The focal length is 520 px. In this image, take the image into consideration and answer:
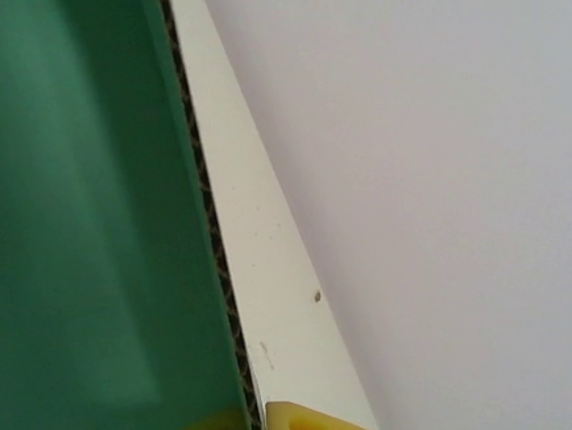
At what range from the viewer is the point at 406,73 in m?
0.37

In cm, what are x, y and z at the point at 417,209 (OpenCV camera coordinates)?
(9.8, -0.4, 39.7)

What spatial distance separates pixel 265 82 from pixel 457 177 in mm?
159

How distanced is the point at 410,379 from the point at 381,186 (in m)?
0.17

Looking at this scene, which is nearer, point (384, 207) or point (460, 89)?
point (460, 89)

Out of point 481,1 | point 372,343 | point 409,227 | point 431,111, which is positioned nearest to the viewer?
point 481,1

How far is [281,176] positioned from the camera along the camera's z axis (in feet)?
1.37

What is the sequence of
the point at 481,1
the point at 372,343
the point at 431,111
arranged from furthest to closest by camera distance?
the point at 372,343
the point at 431,111
the point at 481,1

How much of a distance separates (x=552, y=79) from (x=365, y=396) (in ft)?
0.96

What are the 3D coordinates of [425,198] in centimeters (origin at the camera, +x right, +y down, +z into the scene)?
(10.3, -1.2, 39.3)

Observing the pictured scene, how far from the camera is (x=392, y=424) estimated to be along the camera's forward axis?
0.46 meters

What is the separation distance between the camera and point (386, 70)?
0.37 meters

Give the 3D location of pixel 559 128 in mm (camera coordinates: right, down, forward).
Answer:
(180, -57, 354)

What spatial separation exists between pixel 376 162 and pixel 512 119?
0.312ft

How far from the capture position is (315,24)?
37.6 cm

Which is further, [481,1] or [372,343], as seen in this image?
[372,343]

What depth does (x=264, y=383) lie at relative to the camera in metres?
0.31

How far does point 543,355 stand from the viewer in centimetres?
40.5

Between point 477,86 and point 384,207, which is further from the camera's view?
point 384,207

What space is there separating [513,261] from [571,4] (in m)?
0.17

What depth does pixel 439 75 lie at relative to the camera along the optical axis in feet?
1.20

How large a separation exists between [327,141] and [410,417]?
0.833 ft

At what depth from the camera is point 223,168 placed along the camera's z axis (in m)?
0.34
